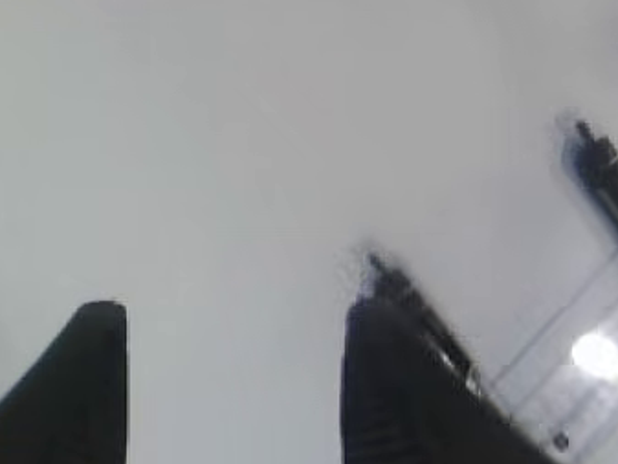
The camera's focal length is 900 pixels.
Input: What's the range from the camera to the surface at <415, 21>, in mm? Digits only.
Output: 331
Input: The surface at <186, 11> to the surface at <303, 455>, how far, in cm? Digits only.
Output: 16.4
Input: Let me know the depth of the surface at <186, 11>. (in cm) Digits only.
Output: 32.0
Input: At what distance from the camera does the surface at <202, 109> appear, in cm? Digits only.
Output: 32.2
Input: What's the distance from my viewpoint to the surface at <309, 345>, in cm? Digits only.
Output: 33.0
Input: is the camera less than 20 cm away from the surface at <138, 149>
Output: No.
